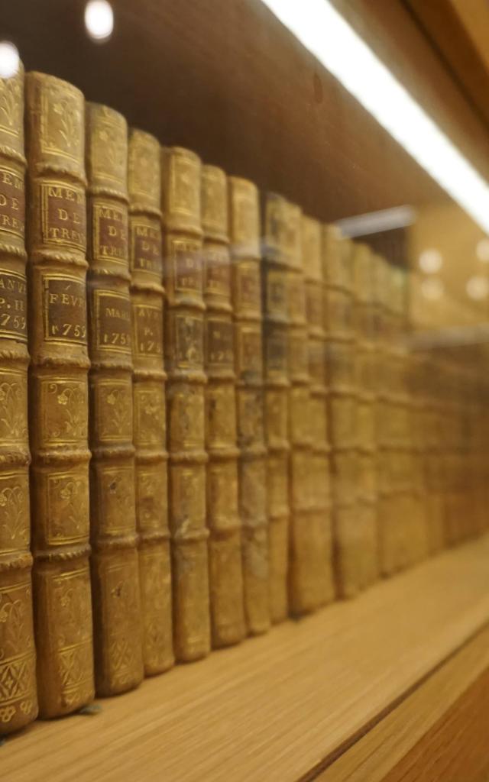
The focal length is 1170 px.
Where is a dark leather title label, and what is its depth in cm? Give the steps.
Pixel: (64, 308)
Endpoints: (59, 274), (69, 342)
Size in the image = sqrt((69 - 59)**2 + (342 - 274)**2) = 69 px
Actual size ~ 1.8 cm
Depth = focal length * actual size / size in the image = 1170 * 1.8 / 69 = 30.5 cm
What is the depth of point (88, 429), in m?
0.320
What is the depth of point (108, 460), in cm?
32.3
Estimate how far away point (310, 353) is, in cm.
42.5
